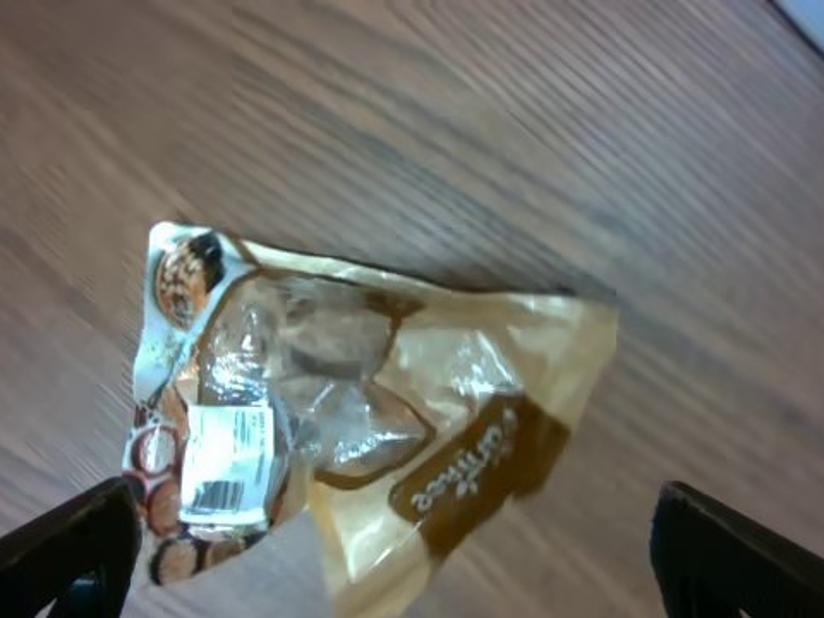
To reach the label located at (490, 466), the hand has to go right.
To be level with the packet located at (364, 395), the gripper must still advance 0.128 m.
In the left-right direction, the packet located at (364, 395) is displaced from the claw by 0.012 m to the left.
Along the tool axis, the label located at (490, 466) sits beyond the tool tip by 0.106 m.
